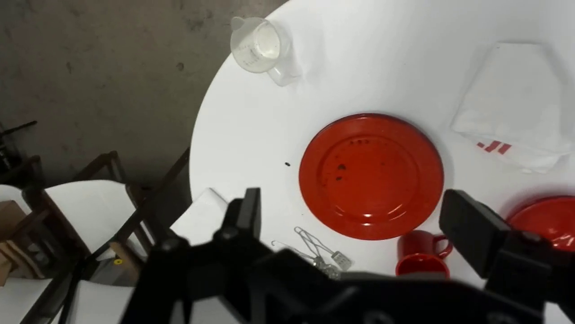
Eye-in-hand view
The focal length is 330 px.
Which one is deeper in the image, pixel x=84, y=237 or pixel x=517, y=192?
It would be pixel x=84, y=237.
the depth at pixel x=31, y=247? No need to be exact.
Depth: 1.5 meters.
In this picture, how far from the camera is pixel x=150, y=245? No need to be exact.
The depth is 1.3 meters.
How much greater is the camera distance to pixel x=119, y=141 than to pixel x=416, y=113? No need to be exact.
by 1.2 meters
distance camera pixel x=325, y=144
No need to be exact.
Looks like 0.6 meters.
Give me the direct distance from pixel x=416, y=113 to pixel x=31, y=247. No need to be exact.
Roughly 1.7 meters.
